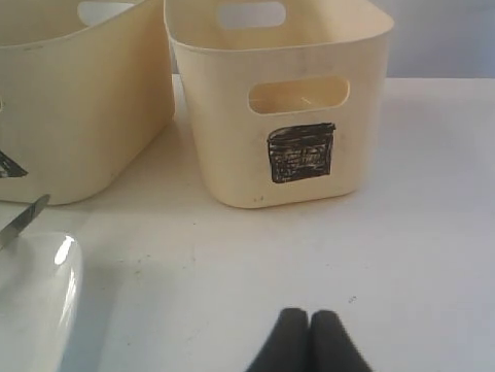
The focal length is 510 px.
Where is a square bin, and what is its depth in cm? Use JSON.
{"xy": [289, 116], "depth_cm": 39.7}
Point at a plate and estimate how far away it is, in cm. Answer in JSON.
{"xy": [21, 323], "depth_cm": 34.6}
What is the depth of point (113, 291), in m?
0.376
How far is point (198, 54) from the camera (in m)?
0.361
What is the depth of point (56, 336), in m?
0.332
